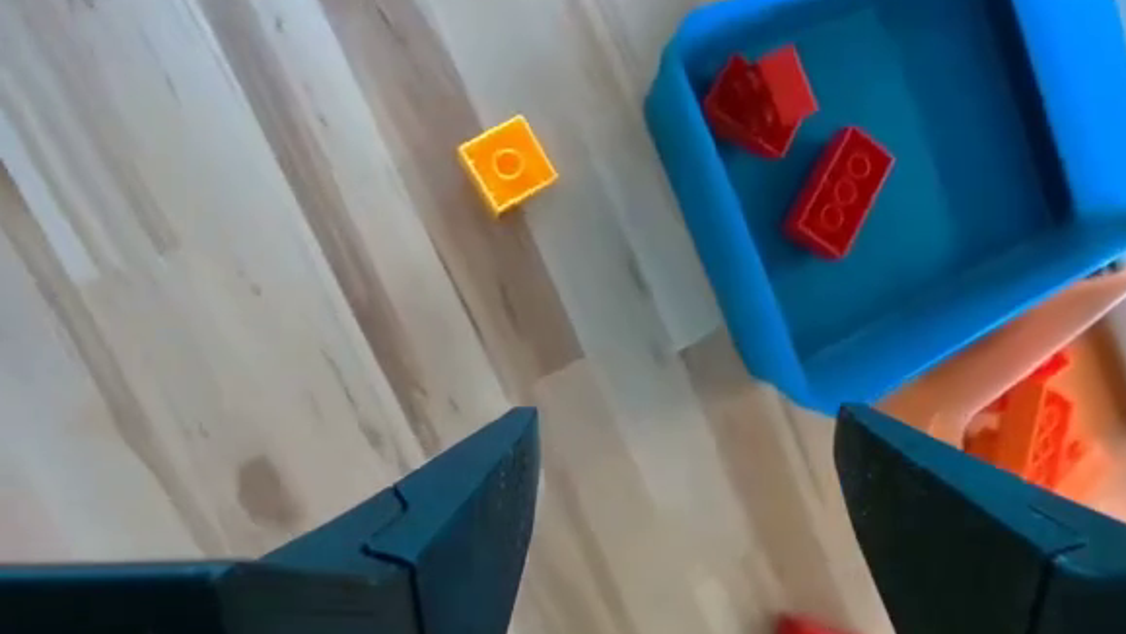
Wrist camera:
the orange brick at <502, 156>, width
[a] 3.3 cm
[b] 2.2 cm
[a] 3.3 cm
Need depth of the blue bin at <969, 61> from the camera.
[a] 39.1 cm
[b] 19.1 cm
[a] 39.1 cm
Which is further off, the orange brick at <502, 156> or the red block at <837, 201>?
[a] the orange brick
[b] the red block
[b] the red block
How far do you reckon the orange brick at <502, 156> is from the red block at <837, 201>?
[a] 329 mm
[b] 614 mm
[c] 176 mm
[c] 176 mm
